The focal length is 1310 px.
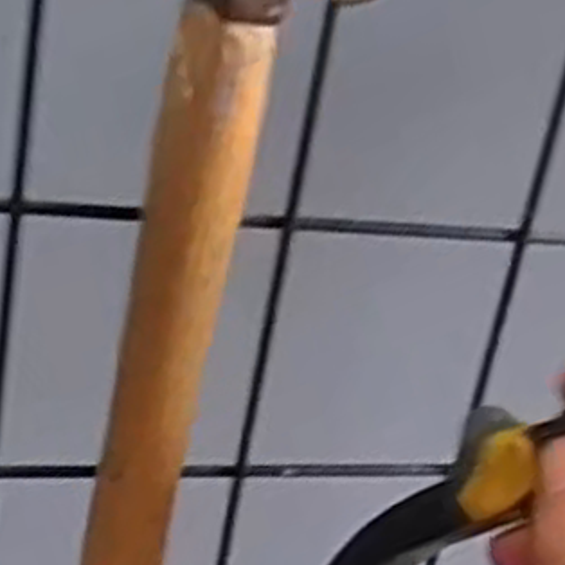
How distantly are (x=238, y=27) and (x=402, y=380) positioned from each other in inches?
6.13

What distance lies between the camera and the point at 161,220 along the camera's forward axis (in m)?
0.298

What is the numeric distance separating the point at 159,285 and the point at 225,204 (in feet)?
0.085

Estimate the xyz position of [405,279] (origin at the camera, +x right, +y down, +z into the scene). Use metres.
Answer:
(0.037, -0.001, 0.400)

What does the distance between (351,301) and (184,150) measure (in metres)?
0.124

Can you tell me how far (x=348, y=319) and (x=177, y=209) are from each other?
12.0 centimetres

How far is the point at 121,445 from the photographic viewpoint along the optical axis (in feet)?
1.037

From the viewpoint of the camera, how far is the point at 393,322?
0.402 meters

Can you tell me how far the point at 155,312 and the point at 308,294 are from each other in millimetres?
105

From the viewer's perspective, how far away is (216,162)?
0.288 meters

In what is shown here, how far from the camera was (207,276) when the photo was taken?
29.7cm

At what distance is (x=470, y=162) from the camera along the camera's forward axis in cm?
42.7

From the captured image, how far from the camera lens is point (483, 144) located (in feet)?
1.414

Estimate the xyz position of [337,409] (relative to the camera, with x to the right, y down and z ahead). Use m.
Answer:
(0.017, 0.039, 0.403)

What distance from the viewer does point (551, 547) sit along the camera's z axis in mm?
271

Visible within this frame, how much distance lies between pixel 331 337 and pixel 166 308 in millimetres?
111

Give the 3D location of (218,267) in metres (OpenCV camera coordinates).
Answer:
(-0.014, -0.003, 0.296)

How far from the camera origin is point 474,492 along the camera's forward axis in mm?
301
